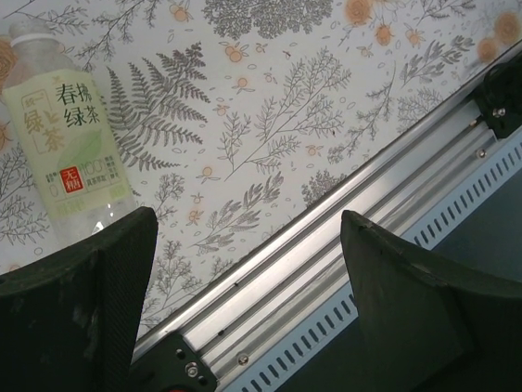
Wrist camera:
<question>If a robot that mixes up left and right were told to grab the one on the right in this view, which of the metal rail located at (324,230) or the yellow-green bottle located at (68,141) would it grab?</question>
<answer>The yellow-green bottle.</answer>
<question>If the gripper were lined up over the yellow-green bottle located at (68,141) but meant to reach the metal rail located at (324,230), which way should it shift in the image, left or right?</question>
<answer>Right.</answer>
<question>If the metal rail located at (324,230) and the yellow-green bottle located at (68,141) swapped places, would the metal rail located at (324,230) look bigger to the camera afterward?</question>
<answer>Yes.</answer>
